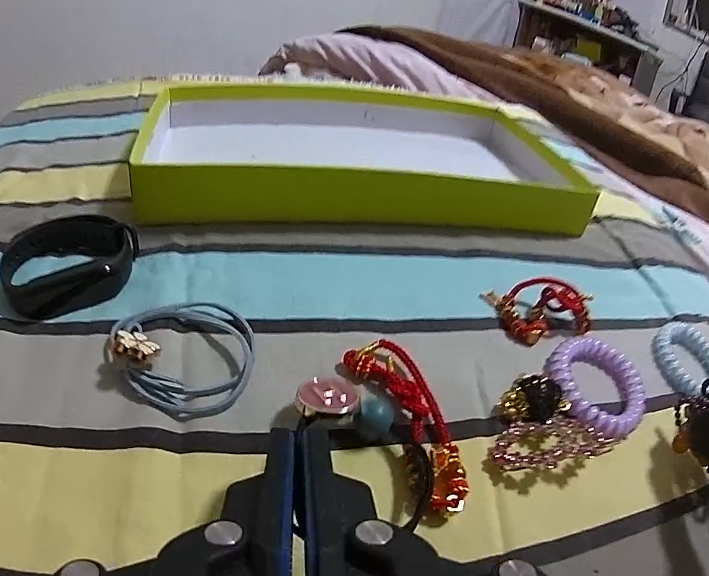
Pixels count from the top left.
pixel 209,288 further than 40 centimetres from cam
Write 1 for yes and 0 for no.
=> 0
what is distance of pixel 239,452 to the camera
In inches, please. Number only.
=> 5.3
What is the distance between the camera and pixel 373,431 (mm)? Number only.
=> 144
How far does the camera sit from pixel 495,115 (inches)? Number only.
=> 14.8
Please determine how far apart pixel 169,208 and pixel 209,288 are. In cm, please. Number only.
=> 5.4
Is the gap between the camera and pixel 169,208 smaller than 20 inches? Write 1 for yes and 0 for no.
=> 1
